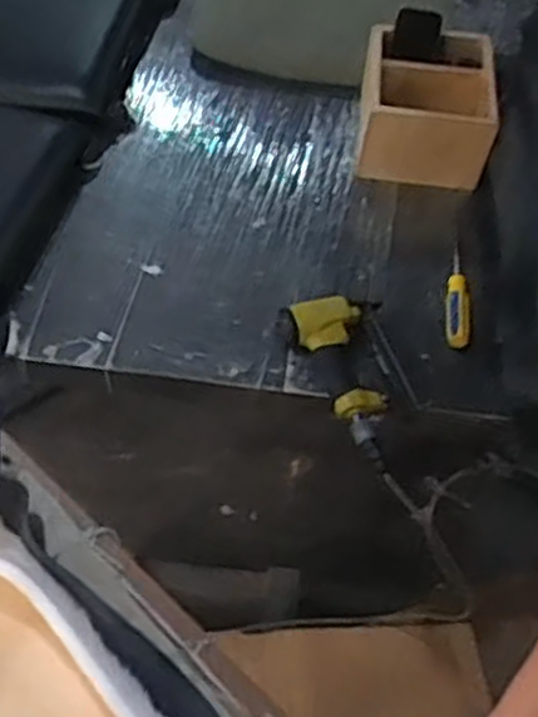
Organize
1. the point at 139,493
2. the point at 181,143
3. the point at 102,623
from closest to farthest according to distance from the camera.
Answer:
the point at 102,623
the point at 181,143
the point at 139,493

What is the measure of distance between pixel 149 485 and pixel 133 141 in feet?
2.774

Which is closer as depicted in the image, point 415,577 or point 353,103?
point 353,103

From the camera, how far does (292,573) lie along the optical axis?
1.749m

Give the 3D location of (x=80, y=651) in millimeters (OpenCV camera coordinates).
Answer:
(-122, 188, 586)

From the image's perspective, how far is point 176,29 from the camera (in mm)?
1692

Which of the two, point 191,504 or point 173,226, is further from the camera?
point 191,504

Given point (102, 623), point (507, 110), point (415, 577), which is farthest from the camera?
point (415, 577)

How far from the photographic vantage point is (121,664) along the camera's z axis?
0.588m

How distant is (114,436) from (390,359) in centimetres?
92.3

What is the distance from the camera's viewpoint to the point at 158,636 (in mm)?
678

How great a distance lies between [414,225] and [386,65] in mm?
260

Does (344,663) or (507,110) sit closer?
(507,110)

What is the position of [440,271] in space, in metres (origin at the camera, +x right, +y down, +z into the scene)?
(0.248, -0.126, 1.286)

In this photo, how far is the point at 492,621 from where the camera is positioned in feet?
4.819

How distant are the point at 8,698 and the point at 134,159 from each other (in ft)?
3.164

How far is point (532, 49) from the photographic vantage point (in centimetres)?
128.4

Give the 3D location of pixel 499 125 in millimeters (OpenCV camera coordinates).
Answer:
(337, -340, 1290)

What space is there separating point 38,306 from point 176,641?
65.6cm

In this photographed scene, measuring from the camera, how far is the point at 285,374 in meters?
1.187

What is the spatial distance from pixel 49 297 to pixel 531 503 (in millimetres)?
1206

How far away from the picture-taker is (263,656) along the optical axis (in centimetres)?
146.3

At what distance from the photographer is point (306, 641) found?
1487 mm
